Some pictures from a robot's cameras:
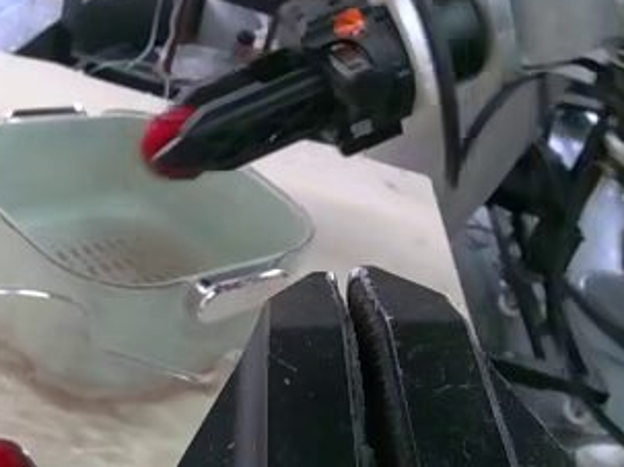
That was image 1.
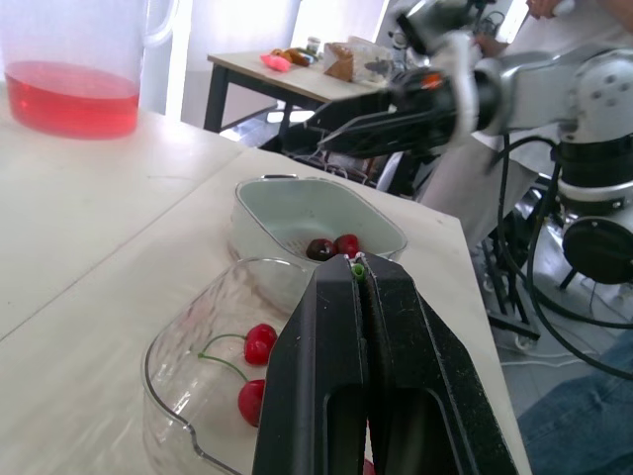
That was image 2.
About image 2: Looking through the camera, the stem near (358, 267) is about 0.083 meters away.
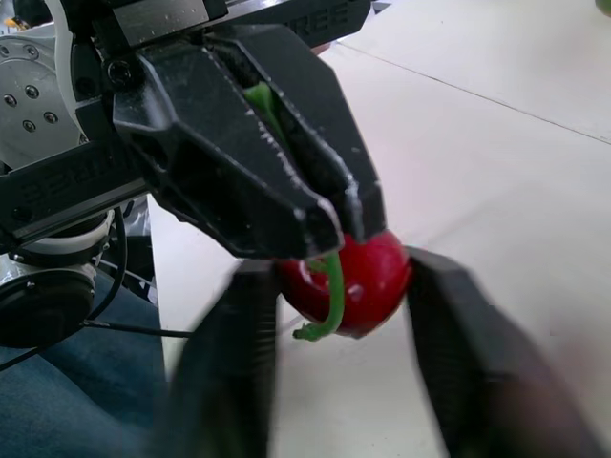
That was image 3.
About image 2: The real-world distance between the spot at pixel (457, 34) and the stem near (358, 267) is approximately 0.281 meters.
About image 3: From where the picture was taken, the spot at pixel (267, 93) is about 0.062 meters away.
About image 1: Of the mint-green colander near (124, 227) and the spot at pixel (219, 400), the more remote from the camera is the mint-green colander near (124, 227).
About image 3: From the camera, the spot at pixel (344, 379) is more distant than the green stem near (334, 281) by 0.103 meters.
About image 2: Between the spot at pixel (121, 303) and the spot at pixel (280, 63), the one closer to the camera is the spot at pixel (121, 303).
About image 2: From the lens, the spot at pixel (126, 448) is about 0.230 meters away.
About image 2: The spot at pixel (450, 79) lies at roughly 0.269 meters from the camera.
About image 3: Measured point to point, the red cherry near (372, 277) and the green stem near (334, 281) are 0.008 meters apart.
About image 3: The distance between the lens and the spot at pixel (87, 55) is 0.088 meters.
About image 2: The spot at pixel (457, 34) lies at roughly 0.293 meters from the camera.
